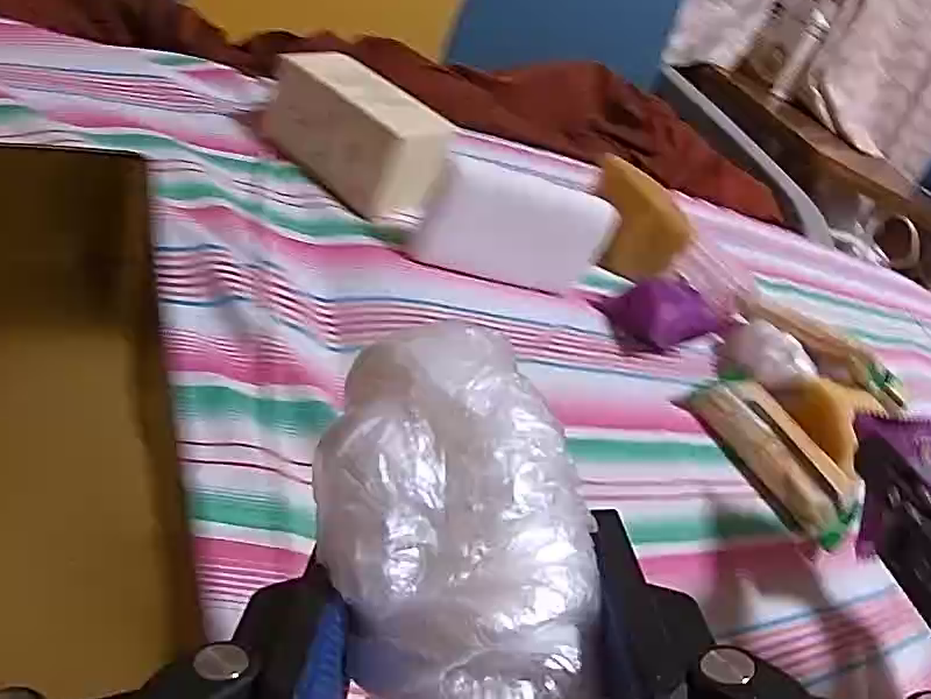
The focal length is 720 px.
For a two-finger grasp, how wide is the purple packet @ column 659, row 310? (in inches) Answer in JSON.
Answer:
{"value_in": 2.0}
What is the distance between the camera and the purple packet @ column 659, row 310? (in inches) Answer in JSON.
Answer:
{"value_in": 14.7}
